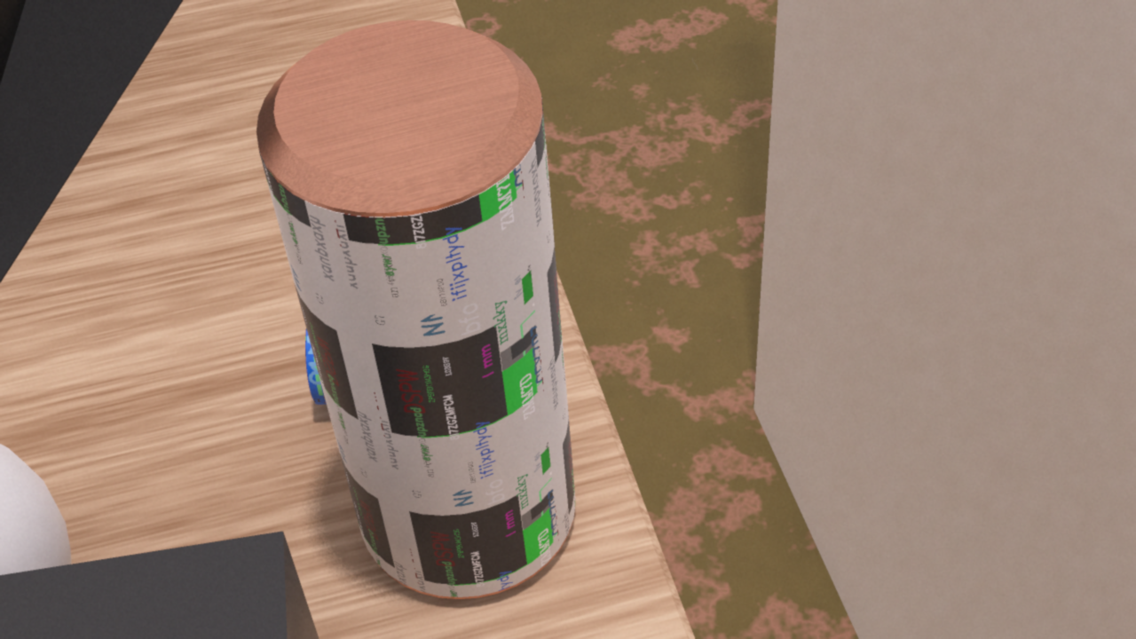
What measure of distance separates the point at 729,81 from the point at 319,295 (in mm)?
1562

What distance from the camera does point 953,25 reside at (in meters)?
0.852

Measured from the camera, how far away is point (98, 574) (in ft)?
0.995

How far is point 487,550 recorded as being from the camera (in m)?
0.351

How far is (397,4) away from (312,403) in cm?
17.2

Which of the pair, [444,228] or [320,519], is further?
[320,519]

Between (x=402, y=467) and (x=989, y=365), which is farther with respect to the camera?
(x=989, y=365)

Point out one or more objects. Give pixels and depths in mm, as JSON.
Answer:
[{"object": "can", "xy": [429, 295], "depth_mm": 287}]

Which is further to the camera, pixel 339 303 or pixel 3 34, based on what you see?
pixel 3 34

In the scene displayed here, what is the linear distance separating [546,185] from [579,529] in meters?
0.114

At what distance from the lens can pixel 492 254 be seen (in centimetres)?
28.6

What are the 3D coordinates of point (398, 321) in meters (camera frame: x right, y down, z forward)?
(-0.032, 0.000, 0.292)

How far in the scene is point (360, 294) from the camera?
28.8cm

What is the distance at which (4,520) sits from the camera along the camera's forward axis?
32.6 cm

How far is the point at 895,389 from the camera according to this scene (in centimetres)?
108.4

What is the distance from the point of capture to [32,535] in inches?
13.03

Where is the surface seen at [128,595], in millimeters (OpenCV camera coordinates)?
(-85, 53, 300)

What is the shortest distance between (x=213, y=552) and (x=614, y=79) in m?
1.563
